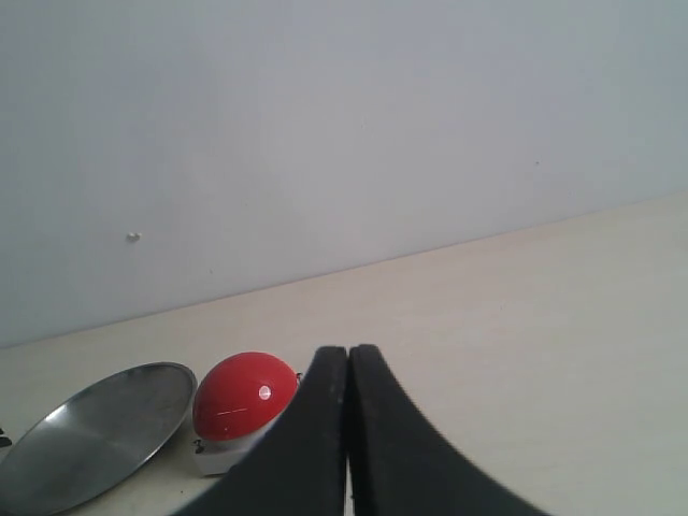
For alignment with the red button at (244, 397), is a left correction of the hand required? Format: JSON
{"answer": true}
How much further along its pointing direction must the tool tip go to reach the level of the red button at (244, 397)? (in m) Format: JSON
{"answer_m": 0.26}
